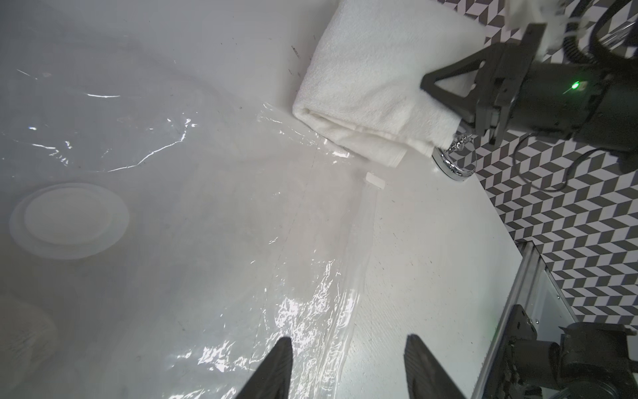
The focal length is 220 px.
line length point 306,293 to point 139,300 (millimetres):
142
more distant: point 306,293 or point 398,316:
point 398,316
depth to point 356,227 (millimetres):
301
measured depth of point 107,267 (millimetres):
169
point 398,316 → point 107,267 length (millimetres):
301
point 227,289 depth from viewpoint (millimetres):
204
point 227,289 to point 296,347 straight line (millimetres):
87
